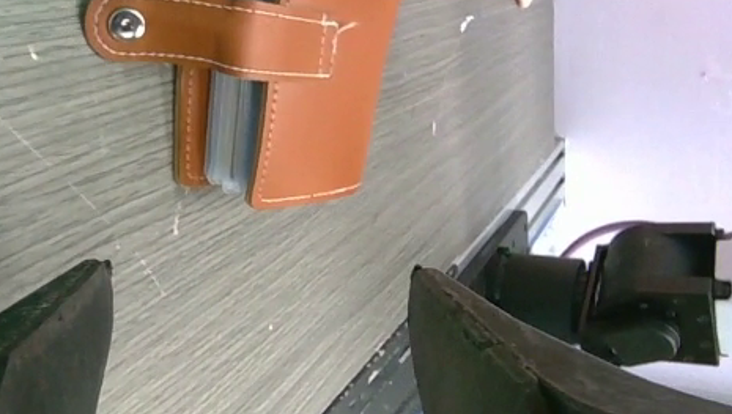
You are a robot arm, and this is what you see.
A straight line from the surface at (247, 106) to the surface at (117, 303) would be 0.069 metres long.
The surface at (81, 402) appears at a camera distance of 0.119 metres.
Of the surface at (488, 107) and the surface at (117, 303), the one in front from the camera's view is the surface at (117, 303).
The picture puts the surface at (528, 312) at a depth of 0.487 metres.
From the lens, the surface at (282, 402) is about 0.276 metres away.
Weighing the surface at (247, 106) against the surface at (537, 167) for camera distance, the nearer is the surface at (247, 106).
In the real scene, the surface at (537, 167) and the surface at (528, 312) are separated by 0.222 metres, point to point.
